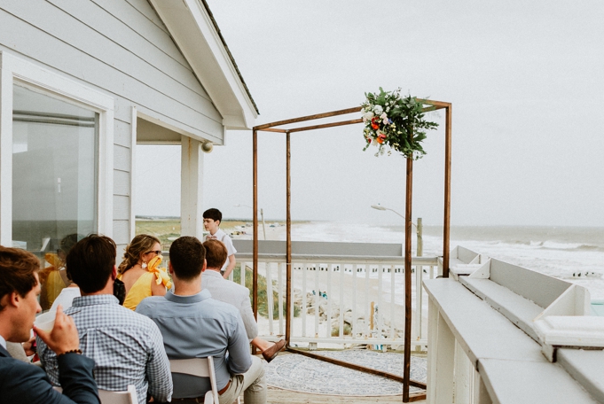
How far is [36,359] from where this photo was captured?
253 centimetres

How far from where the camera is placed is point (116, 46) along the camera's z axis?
3840 mm

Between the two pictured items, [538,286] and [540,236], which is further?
[540,236]

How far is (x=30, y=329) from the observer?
1.77m

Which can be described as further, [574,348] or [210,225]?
[210,225]

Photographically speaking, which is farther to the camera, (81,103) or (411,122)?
(411,122)

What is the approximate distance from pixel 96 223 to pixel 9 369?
7.32 ft

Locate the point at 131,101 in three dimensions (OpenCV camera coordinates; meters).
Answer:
(-1.21, -0.71, 4.08)

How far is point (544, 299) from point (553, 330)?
0.76 m

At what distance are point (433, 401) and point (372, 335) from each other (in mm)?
2938

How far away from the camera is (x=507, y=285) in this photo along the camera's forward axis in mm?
3241

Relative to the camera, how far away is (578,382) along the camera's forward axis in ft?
4.82

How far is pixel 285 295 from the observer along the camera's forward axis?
620 cm

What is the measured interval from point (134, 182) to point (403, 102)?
6.90 ft

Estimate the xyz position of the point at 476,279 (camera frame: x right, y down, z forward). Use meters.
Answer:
(1.19, 0.53, 3.71)

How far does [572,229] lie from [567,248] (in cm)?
2368

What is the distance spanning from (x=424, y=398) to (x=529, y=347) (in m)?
2.88

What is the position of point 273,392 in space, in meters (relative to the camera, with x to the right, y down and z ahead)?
(-0.24, 1.66, 4.74)

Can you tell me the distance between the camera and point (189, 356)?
113 inches

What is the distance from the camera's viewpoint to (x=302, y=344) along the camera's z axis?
20.8ft

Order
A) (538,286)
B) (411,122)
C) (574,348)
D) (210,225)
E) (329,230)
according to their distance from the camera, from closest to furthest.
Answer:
(574,348) → (538,286) → (411,122) → (210,225) → (329,230)

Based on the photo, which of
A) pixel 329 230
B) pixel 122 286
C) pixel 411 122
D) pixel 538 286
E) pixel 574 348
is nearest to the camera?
pixel 574 348

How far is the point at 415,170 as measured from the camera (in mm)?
4588
